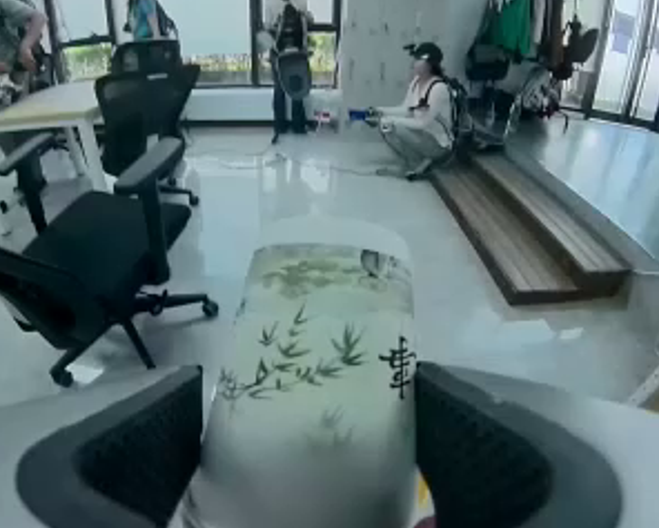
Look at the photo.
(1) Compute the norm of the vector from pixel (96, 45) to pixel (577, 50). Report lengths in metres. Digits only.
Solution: 5.558
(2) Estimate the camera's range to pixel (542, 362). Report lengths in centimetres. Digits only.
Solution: 125.9
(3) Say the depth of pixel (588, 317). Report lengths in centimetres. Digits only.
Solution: 144.6
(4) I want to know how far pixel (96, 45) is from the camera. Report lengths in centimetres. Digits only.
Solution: 297.6
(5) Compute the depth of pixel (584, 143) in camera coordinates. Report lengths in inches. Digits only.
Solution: 117.9
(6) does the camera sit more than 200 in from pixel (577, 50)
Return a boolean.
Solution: False
